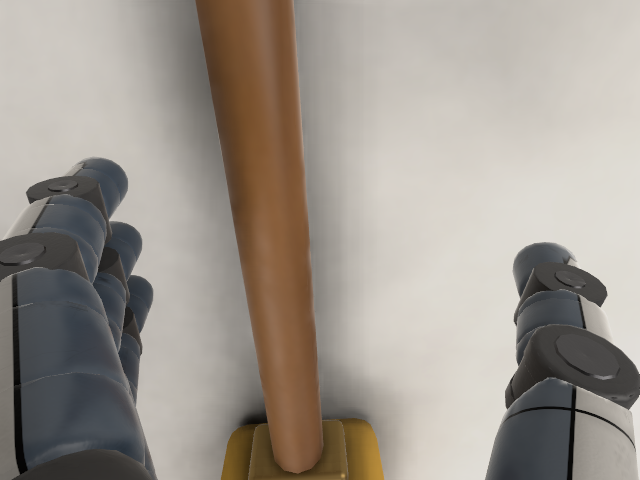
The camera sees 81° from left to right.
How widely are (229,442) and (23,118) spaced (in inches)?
9.16

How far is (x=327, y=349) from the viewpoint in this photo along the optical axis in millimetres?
249

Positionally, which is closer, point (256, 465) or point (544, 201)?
point (544, 201)

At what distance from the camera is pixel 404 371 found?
0.26m

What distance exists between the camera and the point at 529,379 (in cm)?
8.7

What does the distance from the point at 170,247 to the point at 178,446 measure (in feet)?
0.61

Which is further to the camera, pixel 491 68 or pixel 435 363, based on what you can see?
pixel 435 363

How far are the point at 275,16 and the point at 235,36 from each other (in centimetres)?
1.4

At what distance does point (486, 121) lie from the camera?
0.18 m

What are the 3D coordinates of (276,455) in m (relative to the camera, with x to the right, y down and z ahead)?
(-0.026, 0.128, 0.223)

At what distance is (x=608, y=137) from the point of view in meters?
0.18

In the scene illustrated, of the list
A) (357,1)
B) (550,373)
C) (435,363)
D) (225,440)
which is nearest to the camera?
(550,373)

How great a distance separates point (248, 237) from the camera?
149 millimetres

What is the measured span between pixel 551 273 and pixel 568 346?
0.03 m

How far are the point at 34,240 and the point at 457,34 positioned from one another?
0.545ft

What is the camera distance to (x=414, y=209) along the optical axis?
0.654ft

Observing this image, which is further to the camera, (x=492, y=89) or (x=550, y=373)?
(x=492, y=89)

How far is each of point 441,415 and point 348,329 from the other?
11.8cm

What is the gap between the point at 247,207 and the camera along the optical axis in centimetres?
14.2

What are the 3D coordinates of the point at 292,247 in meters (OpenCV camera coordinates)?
(-0.011, 0.003, 0.153)

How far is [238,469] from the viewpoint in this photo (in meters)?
0.25

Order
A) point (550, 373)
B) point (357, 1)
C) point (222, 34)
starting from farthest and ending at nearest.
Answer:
point (357, 1)
point (222, 34)
point (550, 373)

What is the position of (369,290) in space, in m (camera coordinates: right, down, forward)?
(0.030, 0.030, 0.225)
